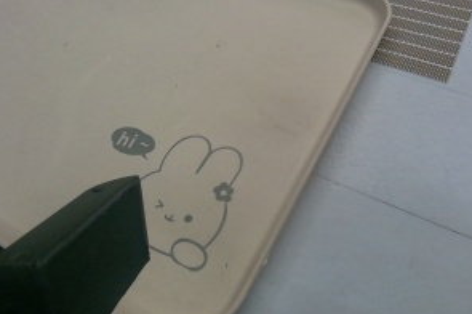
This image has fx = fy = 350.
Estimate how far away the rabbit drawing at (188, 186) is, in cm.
20.7
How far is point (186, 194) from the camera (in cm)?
19.8
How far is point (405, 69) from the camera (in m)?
0.233
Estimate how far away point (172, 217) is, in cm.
19.2
